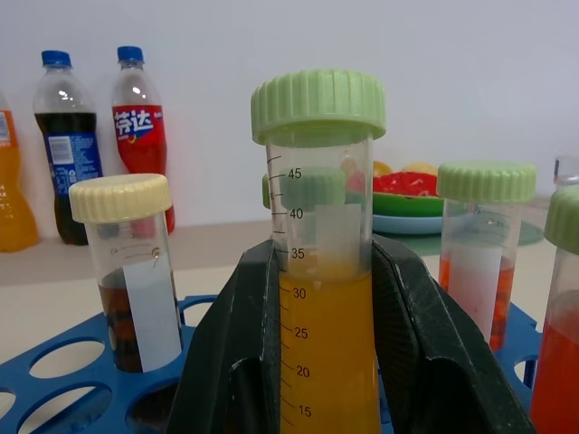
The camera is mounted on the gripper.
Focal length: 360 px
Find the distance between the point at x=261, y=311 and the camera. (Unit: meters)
0.067 meters.
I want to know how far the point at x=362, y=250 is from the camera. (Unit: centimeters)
8.7 centimeters.
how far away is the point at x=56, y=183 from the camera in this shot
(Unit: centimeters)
45.2 centimeters.
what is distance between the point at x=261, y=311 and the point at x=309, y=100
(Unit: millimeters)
44 millimeters.
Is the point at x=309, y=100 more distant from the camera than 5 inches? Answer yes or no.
No.
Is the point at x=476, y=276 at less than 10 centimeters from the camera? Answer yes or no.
No.
